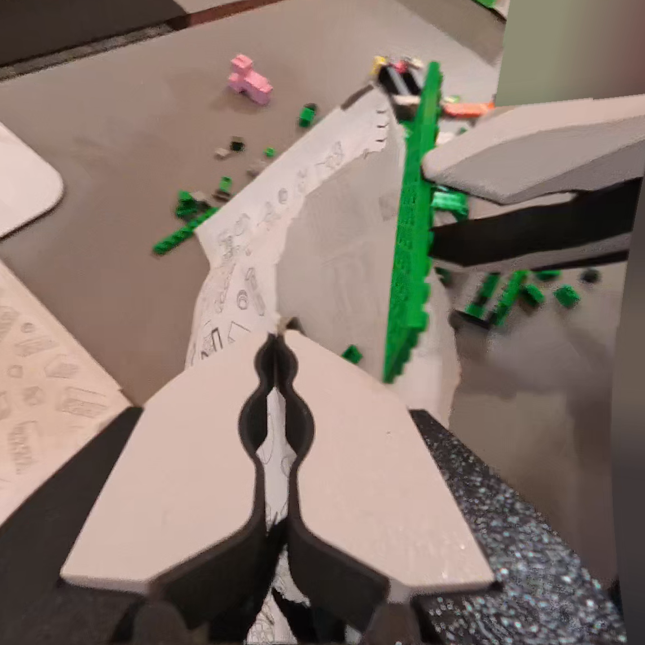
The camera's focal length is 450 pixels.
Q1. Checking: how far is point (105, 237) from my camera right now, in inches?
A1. 12.8 inches

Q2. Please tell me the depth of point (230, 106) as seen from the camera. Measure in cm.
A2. 43.4 centimetres

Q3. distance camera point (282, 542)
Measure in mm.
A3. 192 millimetres

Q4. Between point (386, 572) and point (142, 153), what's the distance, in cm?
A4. 39.1 centimetres

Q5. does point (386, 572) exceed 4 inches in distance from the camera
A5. No

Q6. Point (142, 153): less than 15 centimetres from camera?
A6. No

